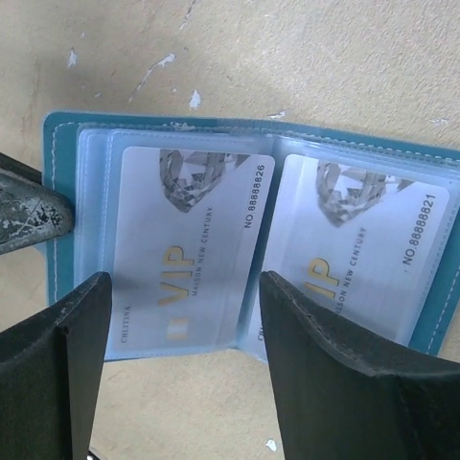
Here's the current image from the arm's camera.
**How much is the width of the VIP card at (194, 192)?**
It measures about 0.052 metres.

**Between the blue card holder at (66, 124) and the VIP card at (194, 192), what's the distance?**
roughly 0.046 metres

